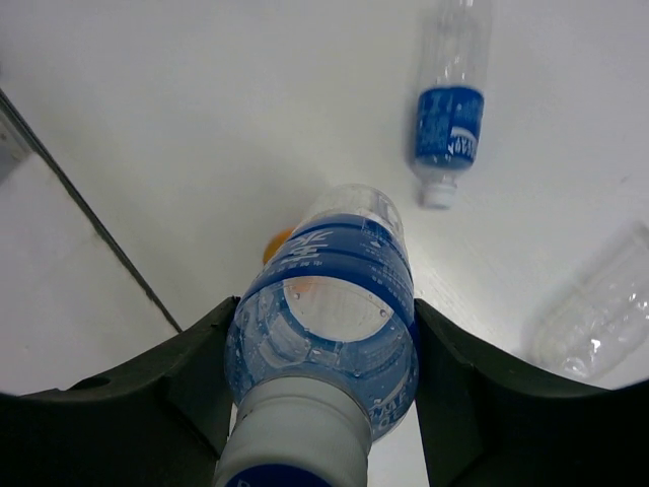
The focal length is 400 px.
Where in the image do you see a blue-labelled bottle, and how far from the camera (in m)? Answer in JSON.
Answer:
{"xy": [340, 274], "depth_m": 0.112}

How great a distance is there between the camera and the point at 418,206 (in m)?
0.435

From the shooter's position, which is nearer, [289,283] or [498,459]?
[498,459]

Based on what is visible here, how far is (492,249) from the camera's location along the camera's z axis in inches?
16.81

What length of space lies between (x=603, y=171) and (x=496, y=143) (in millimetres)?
116

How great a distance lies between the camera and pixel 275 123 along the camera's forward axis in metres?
0.451

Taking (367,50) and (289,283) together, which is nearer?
(289,283)

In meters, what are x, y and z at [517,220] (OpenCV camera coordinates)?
(0.199, -0.030, 0.425)

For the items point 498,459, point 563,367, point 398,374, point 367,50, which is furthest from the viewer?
point 367,50

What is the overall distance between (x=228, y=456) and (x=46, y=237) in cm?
50.6

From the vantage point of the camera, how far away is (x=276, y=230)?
0.448 meters

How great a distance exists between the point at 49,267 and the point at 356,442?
0.512 meters

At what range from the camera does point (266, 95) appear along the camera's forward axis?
453 millimetres

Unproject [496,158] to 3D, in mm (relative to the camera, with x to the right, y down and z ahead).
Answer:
(177, -97, 429)

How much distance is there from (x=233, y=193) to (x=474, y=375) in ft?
1.341

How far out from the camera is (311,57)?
1.473ft

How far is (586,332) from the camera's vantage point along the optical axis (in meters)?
0.410

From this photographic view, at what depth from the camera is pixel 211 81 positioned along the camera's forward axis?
45.9 cm
